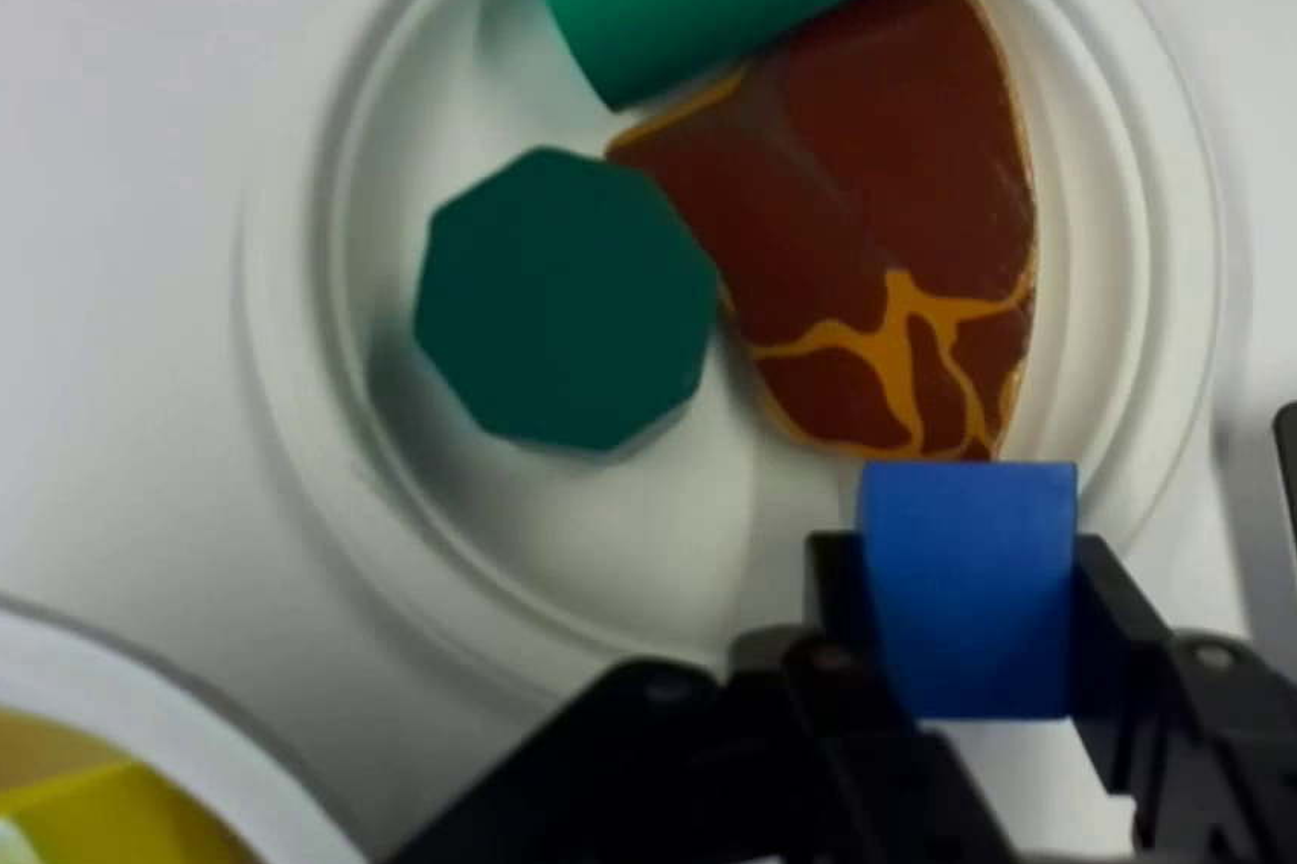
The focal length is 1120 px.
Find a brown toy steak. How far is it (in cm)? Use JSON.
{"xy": [839, 166], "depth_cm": 17.3}
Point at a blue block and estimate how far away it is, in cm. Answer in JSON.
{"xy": [967, 524], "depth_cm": 15.0}
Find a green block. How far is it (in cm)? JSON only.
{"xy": [567, 293], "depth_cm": 15.3}
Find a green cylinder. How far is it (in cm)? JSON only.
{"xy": [669, 3], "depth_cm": 15.4}
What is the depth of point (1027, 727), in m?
0.19
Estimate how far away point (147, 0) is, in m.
0.18
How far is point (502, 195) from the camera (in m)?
0.15
